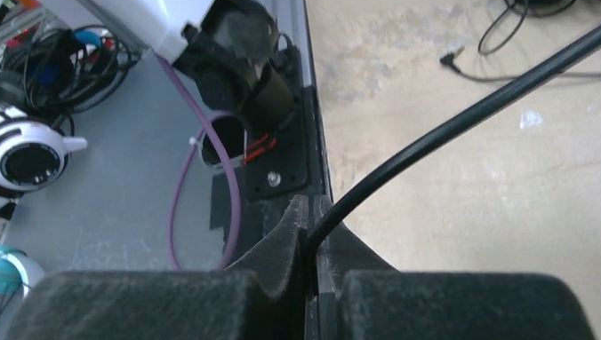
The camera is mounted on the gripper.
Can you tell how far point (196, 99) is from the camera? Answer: 51.3cm
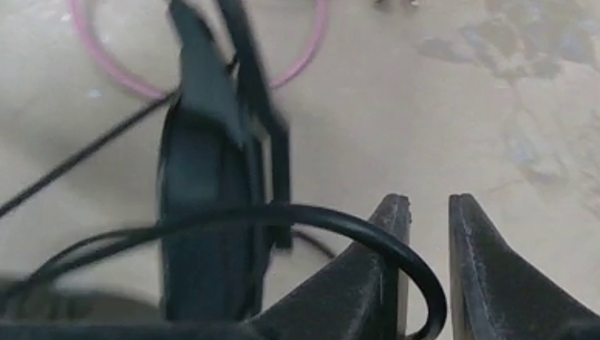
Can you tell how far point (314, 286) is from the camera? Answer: 9.6cm
